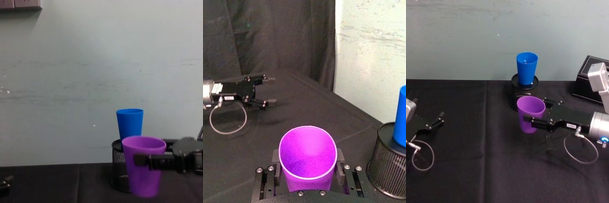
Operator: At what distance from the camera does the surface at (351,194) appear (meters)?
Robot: 0.120
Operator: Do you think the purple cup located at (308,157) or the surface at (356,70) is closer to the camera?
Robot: purple cup located at (308,157)
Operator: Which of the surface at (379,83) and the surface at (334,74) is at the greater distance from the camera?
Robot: surface at (334,74)
